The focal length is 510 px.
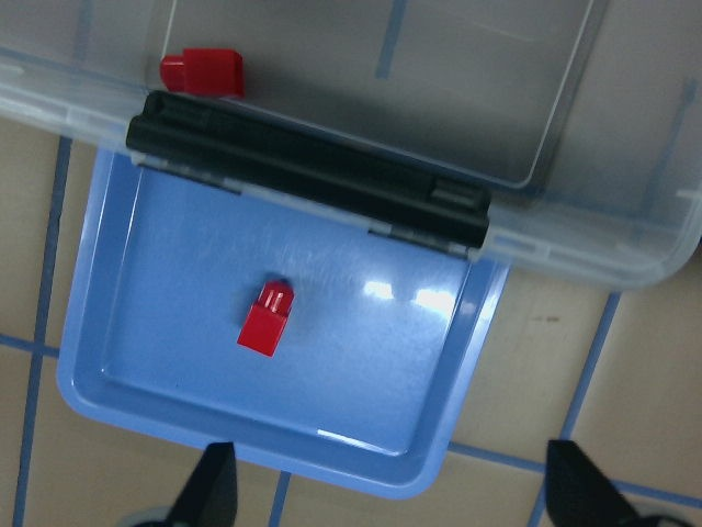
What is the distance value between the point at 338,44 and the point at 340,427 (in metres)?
0.324

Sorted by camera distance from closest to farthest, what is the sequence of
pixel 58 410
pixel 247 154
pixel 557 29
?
1. pixel 247 154
2. pixel 557 29
3. pixel 58 410

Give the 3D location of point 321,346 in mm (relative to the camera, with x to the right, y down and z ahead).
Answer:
(-29, 73, 444)

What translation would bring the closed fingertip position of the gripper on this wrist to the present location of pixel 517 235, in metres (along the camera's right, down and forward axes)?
(0.069, -0.072, 0.092)

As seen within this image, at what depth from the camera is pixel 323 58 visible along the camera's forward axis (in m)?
0.395

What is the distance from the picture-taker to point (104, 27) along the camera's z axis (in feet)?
1.292

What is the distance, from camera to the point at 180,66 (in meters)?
0.371

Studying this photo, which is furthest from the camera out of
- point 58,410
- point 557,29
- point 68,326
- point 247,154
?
point 58,410

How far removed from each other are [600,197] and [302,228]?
246 mm

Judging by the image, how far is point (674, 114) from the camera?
0.401 meters

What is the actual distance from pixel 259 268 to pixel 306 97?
5.74 inches

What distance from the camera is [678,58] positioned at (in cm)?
39.3

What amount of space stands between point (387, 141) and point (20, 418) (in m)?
0.415

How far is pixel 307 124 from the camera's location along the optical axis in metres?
0.405

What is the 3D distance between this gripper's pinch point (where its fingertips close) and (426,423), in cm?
30.1

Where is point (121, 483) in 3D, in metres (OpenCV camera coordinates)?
(-0.220, 0.207, 0.474)

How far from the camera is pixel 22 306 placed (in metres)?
0.442

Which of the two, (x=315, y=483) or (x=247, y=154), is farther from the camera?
(x=315, y=483)

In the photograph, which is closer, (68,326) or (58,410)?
(68,326)

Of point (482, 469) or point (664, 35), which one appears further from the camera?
point (482, 469)

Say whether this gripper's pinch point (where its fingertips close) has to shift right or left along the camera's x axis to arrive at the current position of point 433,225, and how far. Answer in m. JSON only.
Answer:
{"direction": "right", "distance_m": 0.026}

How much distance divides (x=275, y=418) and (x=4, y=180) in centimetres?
30.6

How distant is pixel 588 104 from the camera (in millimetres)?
400

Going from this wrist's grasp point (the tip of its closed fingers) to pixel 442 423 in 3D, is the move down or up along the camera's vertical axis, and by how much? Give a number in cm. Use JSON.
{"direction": "down", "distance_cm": 7.7}

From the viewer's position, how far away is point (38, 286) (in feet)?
1.438

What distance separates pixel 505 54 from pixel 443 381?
270 mm

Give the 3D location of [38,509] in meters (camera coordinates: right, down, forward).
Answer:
(-0.303, 0.236, 0.481)
